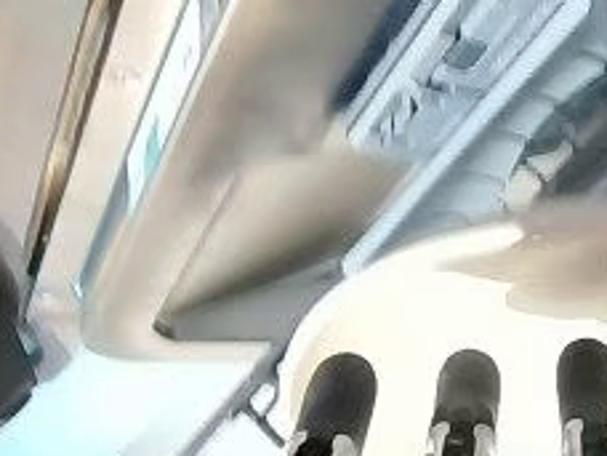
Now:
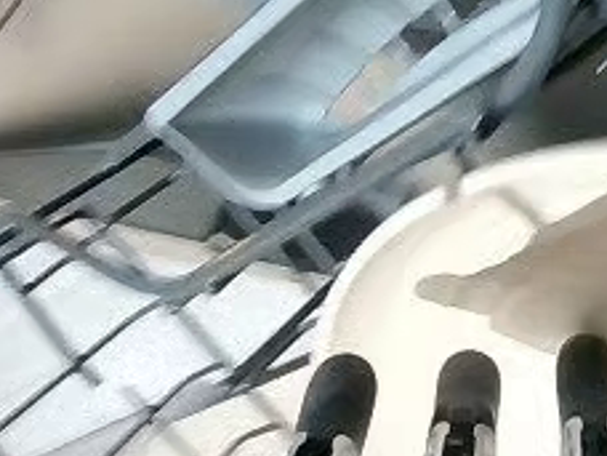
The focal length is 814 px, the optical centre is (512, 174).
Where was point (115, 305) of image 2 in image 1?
hidden
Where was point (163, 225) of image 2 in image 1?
hidden
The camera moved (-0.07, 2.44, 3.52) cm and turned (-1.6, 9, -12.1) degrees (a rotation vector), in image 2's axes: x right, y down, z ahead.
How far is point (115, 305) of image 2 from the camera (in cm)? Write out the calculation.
In image 1: hidden, so can't triangulate
Depth by eye ~ 34.5 cm
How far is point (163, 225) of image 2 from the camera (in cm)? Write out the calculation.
In image 1: hidden, so can't triangulate
Depth by eye ~ 31.3 cm
